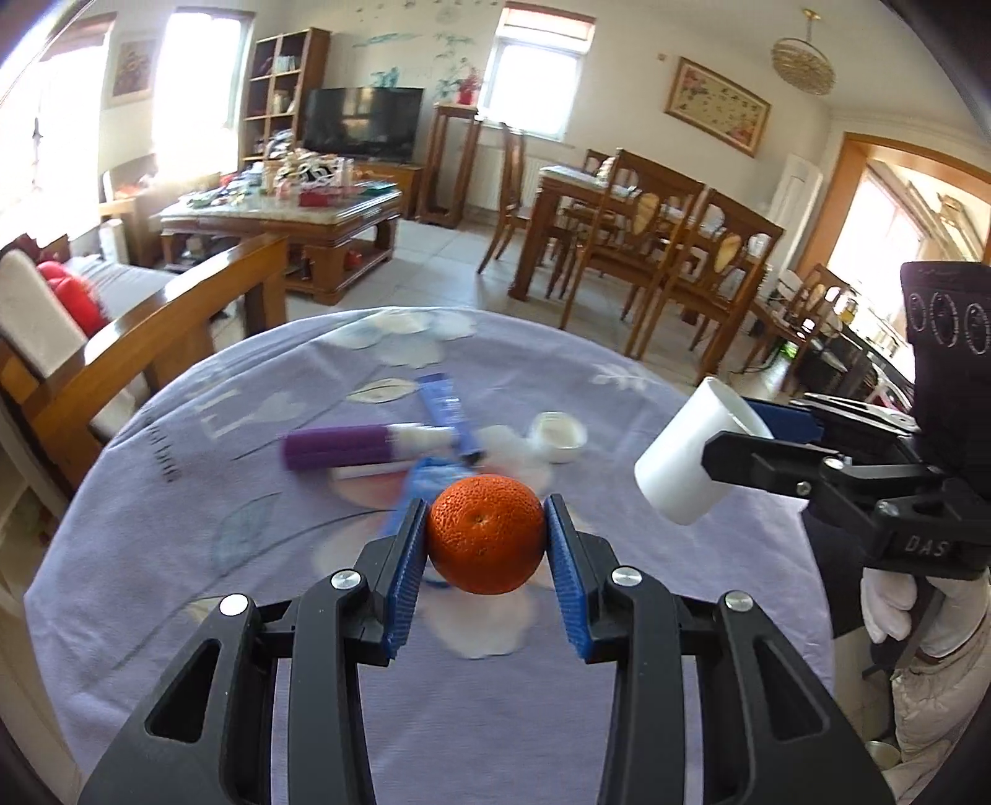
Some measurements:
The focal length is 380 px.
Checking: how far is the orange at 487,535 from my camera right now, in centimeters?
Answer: around 10.0 cm
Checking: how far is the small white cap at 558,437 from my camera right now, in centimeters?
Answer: around 26.1 cm
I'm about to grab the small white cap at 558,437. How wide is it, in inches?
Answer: around 1.5 in
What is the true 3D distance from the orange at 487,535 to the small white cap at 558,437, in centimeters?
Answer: around 16.9 cm
